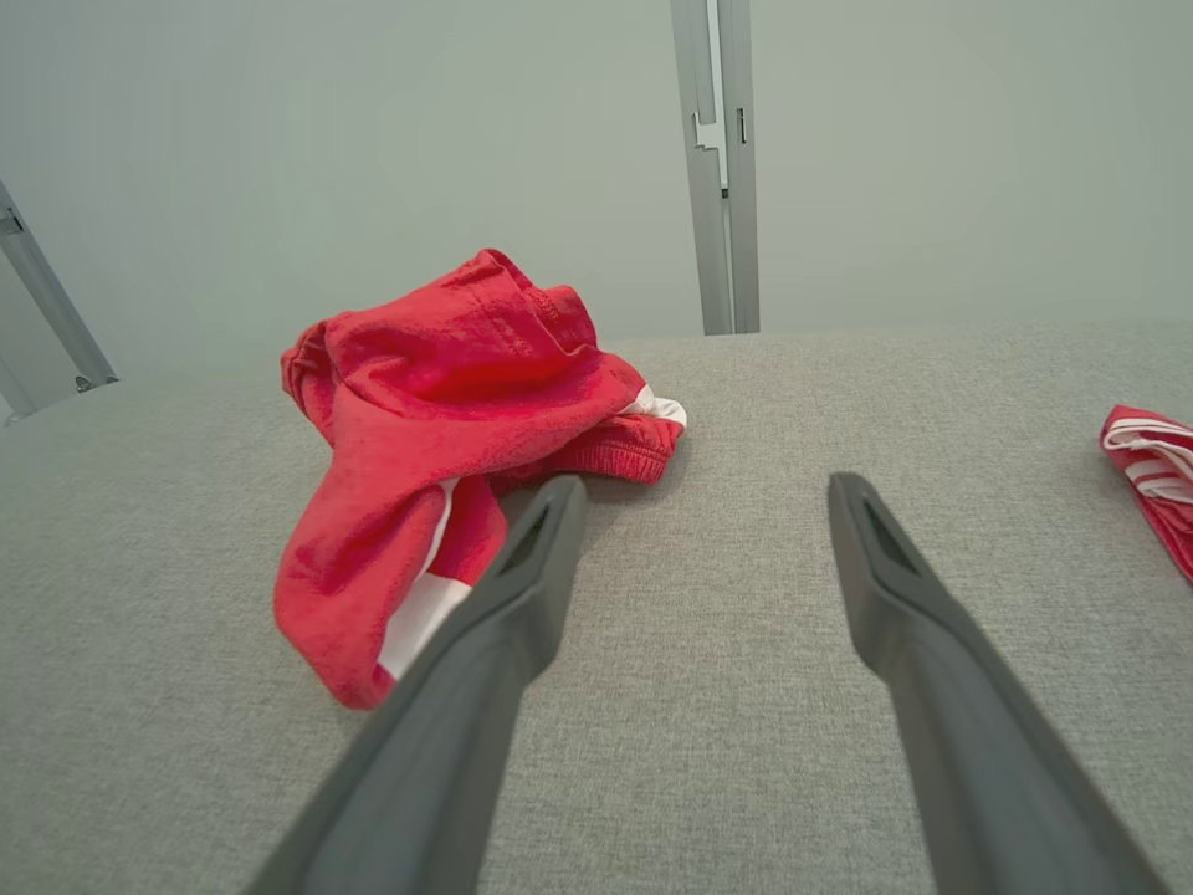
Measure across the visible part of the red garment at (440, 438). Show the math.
Real size ≈ 16.2 cm
Edge pixels: (281, 566), (589, 319)
Size in the image = sqrt((589 - 281)^2 + (566 - 319)^2) = 395 px
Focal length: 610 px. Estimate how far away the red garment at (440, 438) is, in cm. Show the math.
Depth = focal length * real size / size in the image = 610 * 16.2 / 395 = 25.0 cm
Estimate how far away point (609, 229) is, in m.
0.745
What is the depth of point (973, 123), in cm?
63.7
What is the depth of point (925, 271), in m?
0.726
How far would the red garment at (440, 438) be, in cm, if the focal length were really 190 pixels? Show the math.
Depth = focal length * real size / size in the image = 190 * 16.2 / 395 = 7.8 cm
